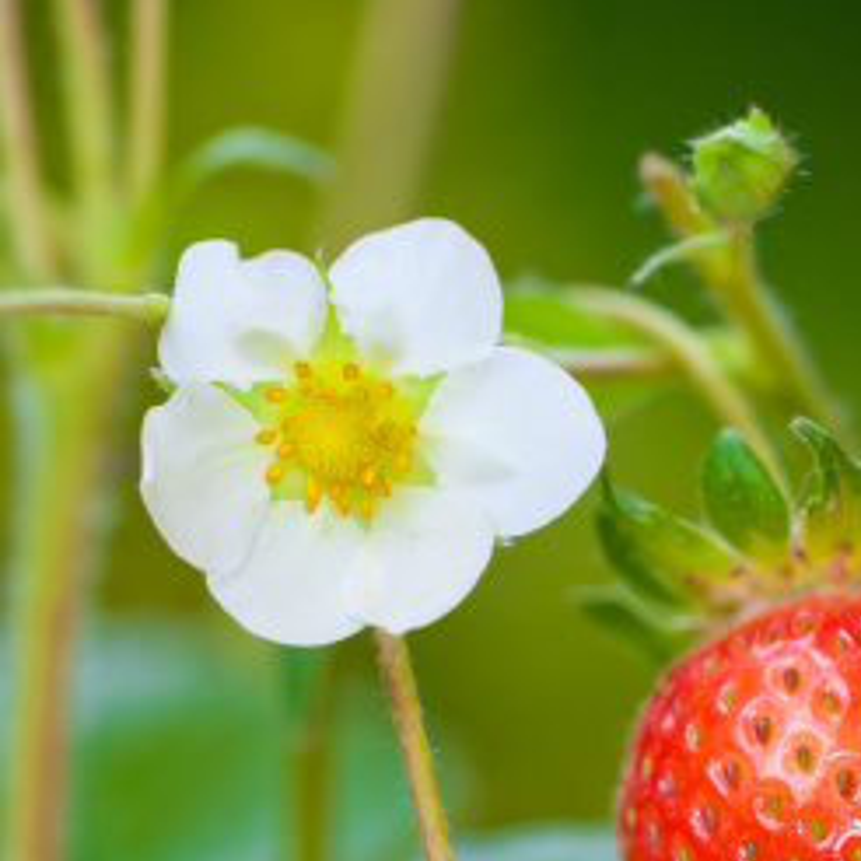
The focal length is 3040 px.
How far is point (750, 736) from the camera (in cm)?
18.0
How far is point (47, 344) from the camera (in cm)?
24.9
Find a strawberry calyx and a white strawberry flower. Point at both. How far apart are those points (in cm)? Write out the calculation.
Strawberry calyx: pixel (799, 533), depth: about 18.8 cm
White strawberry flower: pixel (355, 432), depth: about 17.0 cm
Gap across the image: about 2.6 cm
Depth gap = 18.8 - 17.0 = 1.8 cm
Distance = sqrt(gap across the image^2 + depth gap^2) = sqrt(2.6^2 + 1.8^2) = 3.2 cm
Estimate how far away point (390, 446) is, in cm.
17.1
